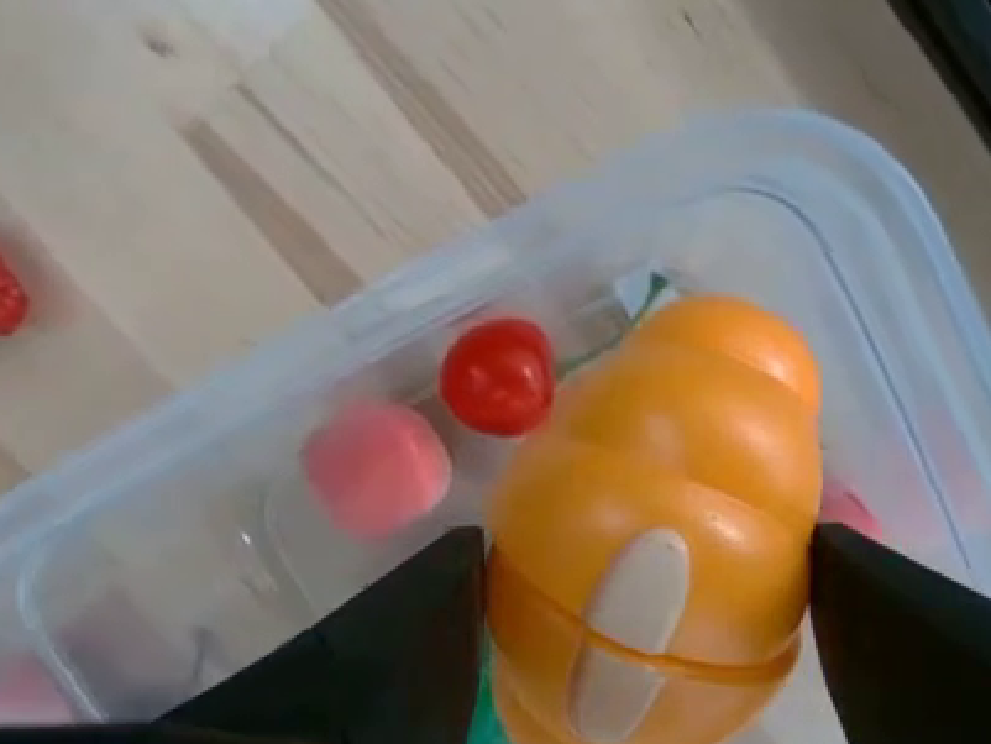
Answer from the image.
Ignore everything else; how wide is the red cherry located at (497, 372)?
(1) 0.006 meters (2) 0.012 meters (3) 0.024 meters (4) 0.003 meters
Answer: 3
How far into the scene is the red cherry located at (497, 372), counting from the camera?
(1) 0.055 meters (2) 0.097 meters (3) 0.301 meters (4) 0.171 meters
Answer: 4
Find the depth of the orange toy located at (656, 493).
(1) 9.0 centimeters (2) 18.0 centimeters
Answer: 1
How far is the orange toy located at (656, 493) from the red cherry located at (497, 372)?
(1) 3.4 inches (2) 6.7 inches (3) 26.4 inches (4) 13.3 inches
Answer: 1
